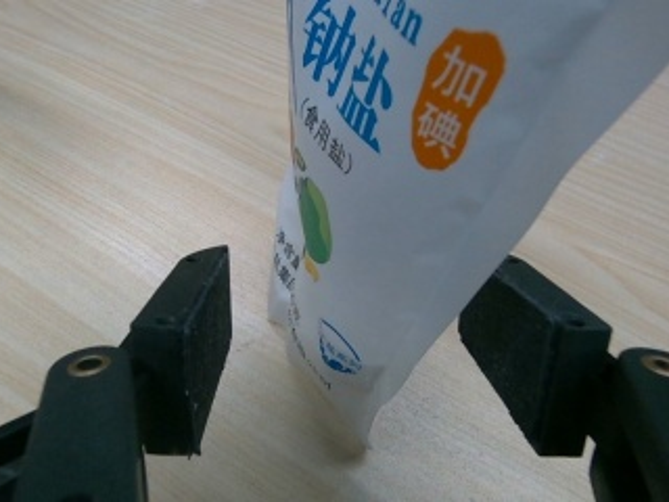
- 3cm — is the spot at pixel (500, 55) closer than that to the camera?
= no
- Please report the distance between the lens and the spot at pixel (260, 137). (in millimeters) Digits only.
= 230
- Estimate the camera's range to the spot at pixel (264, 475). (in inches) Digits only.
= 5.2
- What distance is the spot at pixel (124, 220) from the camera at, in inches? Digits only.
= 7.2
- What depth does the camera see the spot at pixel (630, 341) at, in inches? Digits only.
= 7.4
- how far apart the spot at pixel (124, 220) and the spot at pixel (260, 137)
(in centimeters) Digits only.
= 8.2
